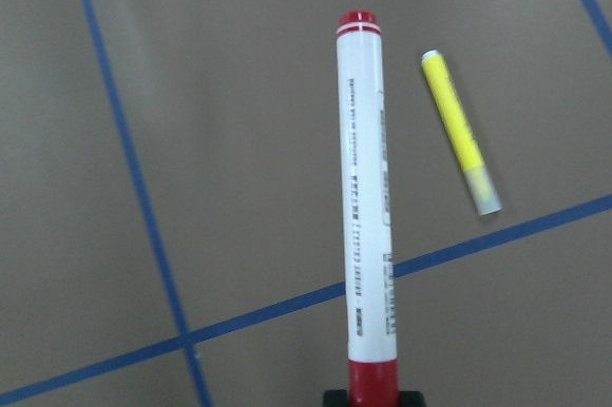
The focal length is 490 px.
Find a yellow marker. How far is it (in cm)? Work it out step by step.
Pixel: (486, 199)
Endpoints: (427, 51), (491, 212)
Size in the image = √((491 − 427)² + (212 − 51)²) = 173 px
True size ≈ 13.3 cm
Distance = focal length × true size / size in the image = 490 × 13.3 / 173 = 37.7 cm
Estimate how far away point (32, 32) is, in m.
0.448
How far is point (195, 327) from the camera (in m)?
0.387
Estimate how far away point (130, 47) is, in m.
0.430
